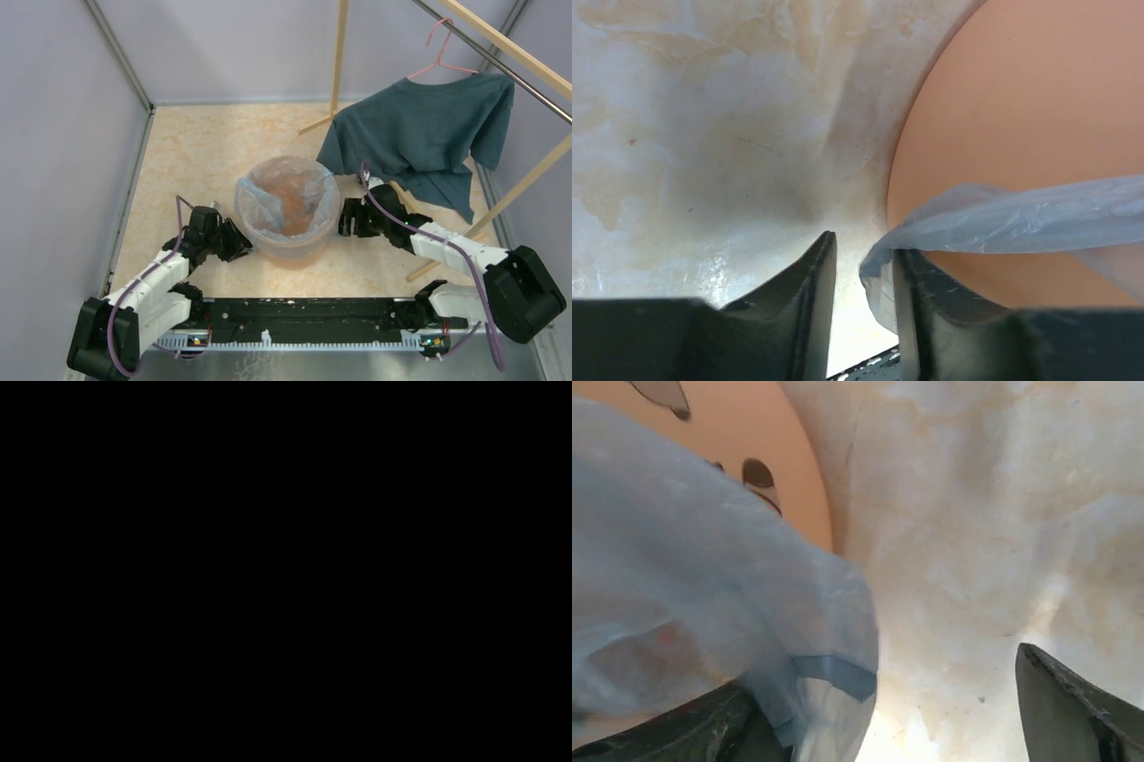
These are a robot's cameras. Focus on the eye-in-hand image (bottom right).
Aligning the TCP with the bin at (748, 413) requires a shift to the left.
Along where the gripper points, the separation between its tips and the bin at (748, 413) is 6 cm.
